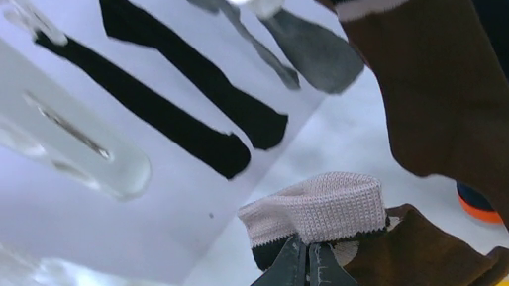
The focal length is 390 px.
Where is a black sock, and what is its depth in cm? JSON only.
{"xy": [220, 150], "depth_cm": 48.7}
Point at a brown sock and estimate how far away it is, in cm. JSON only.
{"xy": [458, 125], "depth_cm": 26.5}
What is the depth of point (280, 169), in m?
0.69
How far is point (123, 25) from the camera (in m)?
0.41
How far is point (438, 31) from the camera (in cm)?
22.9
